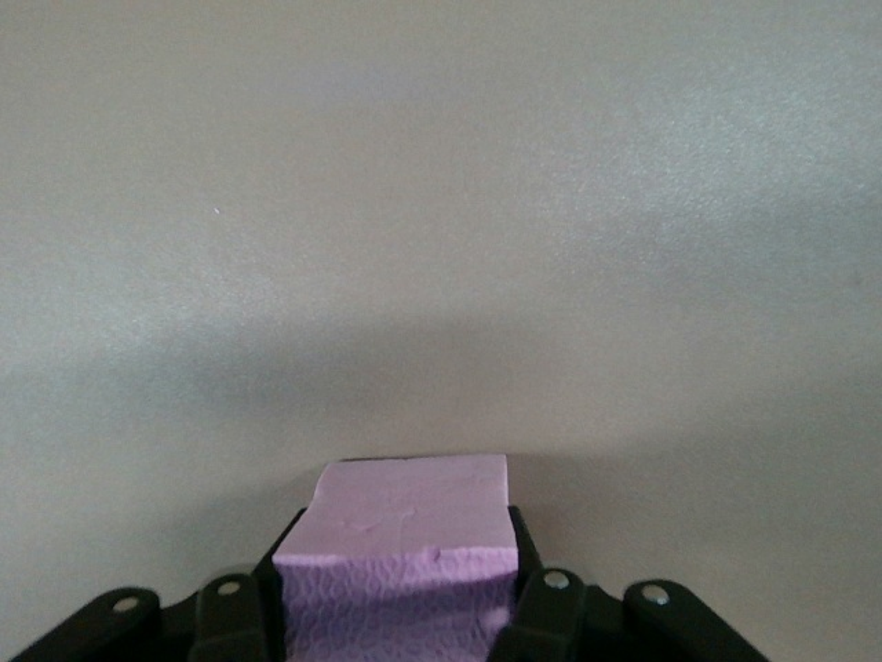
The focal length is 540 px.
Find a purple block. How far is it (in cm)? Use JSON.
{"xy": [396, 566], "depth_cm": 12.0}
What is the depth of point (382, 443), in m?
0.181
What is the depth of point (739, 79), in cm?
15.7
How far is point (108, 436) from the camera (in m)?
0.192
